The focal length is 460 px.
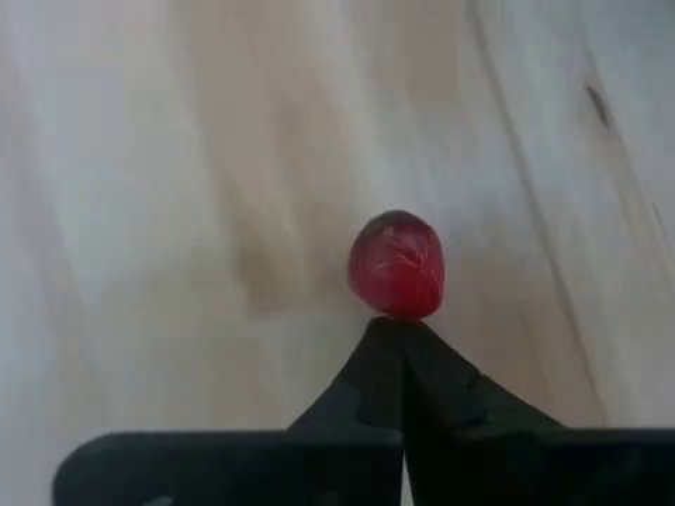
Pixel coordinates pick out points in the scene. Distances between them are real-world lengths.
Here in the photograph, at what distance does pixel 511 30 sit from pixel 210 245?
0.10 meters

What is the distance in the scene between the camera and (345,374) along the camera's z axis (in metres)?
0.07

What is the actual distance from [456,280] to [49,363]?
104 mm

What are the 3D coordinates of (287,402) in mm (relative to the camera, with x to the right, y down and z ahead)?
(-12, 37, 114)

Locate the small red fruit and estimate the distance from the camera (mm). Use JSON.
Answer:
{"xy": [394, 263], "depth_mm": 99}

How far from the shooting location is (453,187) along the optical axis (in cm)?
11.6

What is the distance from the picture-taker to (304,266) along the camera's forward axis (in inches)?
4.54

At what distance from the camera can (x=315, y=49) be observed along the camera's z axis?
4.64 inches

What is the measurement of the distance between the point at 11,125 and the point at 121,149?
0.095ft

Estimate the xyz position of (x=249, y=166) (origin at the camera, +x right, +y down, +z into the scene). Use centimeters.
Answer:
(-2.2, -2.2, 11.7)

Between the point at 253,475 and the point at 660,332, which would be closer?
the point at 253,475

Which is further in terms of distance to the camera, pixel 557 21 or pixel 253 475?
pixel 557 21

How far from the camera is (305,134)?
11.7 centimetres

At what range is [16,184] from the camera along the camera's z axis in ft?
0.38

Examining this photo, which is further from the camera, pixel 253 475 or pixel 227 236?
pixel 227 236

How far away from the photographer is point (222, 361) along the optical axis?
0.375ft

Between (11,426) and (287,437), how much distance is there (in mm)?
115

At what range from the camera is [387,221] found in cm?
10.4
